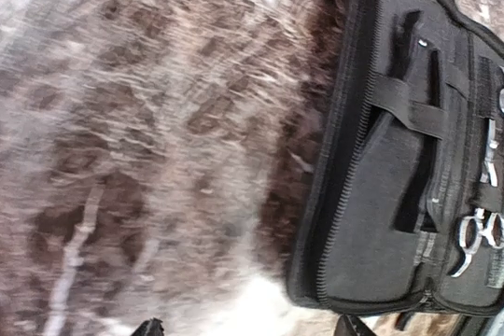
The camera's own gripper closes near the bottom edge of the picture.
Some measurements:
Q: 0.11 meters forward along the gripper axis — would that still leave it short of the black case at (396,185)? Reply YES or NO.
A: NO
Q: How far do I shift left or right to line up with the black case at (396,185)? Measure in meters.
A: Measured sideways from the fingers, the position of the black case at (396,185) is 0.077 meters to the right.
